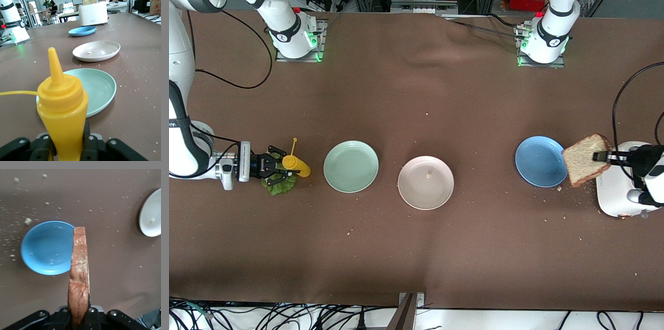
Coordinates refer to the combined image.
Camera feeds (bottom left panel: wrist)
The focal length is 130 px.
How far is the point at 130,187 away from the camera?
0.43m

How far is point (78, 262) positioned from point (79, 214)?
311 mm

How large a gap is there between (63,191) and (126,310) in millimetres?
805

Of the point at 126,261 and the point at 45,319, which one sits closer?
the point at 45,319

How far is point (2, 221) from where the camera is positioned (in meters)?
0.36

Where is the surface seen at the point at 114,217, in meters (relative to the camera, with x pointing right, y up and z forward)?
(0.126, 0.118, 0.468)

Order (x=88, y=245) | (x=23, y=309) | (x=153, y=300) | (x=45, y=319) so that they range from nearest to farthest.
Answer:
(x=45, y=319)
(x=88, y=245)
(x=23, y=309)
(x=153, y=300)

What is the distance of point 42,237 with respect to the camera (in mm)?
411

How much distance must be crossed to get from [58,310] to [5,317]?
20.69 inches

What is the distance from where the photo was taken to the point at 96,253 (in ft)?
1.71

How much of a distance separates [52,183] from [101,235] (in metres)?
0.24

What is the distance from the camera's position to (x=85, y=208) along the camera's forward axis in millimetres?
418

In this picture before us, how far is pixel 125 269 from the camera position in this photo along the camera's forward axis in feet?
2.05

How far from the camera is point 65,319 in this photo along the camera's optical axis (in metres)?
0.10

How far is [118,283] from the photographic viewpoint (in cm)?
66.3

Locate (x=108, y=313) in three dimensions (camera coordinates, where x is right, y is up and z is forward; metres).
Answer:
(0.024, -0.055, 0.108)

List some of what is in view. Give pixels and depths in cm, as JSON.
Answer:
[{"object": "blue plate", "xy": [45, 249], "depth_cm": 43.6}, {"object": "slice", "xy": [79, 279], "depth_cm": 12.4}]

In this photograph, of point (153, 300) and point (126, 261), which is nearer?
point (126, 261)
